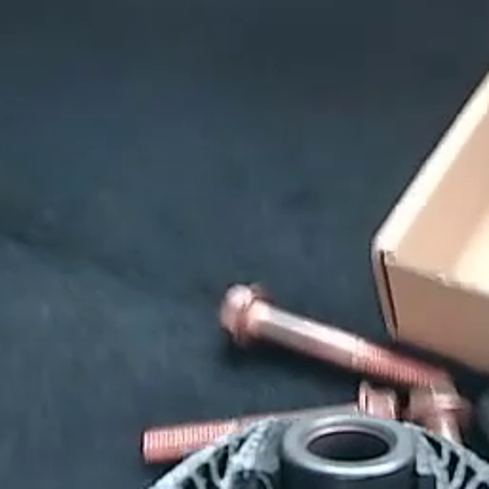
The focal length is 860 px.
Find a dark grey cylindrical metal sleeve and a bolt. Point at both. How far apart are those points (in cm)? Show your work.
Dark grey cylindrical metal sleeve: pixel (347, 465), depth ≈ 11.5 cm
Bolt: pixel (434, 408), depth ≈ 23.4 cm
Gap in the image plane ≈ 2.3 cm
Depth gap = 23.4 − 11.5 = 11.9 cm
Total distance = √(gap in the image plane² + depth gap²) = √(2.3² + 11.9²) = 12.1 cm
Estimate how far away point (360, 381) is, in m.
0.258
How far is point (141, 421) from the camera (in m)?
0.267
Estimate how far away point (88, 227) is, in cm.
32.1
